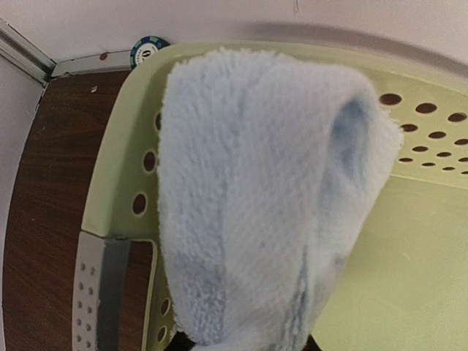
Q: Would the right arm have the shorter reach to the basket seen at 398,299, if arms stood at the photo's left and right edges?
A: yes
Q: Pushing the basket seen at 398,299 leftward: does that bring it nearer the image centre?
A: yes
